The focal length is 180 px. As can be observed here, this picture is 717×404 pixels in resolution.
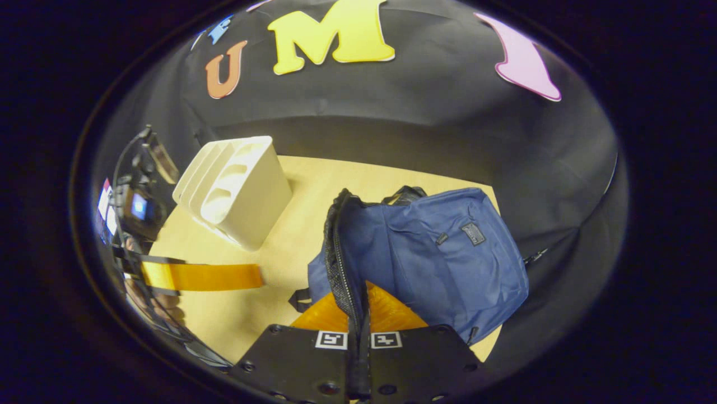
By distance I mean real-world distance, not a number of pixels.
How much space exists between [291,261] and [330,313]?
1.024ft

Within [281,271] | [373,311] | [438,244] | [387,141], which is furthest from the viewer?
[387,141]

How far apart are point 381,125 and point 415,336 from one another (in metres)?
0.469

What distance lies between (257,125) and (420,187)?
2.020 ft

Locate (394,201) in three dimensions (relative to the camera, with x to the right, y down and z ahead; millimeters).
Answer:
(95, -48, 425)

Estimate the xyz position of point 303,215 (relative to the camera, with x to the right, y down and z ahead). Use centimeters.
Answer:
(-12.9, -1.2, 45.4)

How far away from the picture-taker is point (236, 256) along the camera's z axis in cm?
40.3

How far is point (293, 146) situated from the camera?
1.926 feet

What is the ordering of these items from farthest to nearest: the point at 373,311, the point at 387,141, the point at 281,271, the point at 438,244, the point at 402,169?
the point at 402,169 > the point at 387,141 > the point at 281,271 > the point at 438,244 > the point at 373,311

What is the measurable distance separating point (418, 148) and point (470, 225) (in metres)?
0.264

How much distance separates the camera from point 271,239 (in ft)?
1.373

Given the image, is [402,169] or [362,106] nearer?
[362,106]

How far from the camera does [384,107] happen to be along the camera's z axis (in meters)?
0.354

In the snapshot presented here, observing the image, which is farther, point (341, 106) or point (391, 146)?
point (391, 146)

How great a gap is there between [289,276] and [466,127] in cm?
54.0

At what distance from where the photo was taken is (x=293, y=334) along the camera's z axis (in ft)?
0.216

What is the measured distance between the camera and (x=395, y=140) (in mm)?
432

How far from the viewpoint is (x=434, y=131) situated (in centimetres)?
35.9

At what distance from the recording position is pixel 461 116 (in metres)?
0.296

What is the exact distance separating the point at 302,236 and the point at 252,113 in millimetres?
546

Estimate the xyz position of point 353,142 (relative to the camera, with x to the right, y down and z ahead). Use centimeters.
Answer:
(-0.3, -24.8, 48.8)

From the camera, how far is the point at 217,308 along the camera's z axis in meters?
0.313

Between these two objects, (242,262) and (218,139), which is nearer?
(242,262)
